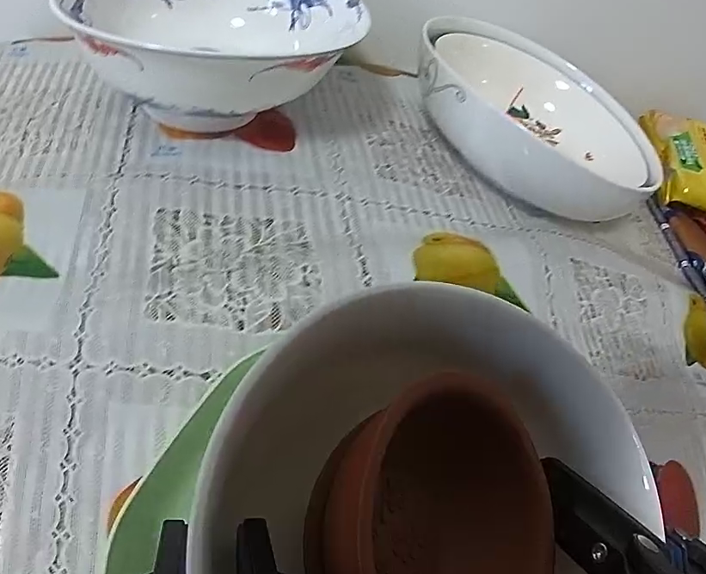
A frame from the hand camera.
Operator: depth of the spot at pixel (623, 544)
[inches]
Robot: 4.2
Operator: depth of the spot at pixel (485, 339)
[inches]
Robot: 5.3
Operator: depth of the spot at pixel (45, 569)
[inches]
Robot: 5.5
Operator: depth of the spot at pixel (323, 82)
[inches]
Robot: 14.9
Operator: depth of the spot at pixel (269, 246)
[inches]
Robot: 10.1
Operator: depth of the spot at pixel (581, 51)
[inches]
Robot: 17.2
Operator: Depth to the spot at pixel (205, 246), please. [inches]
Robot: 9.7
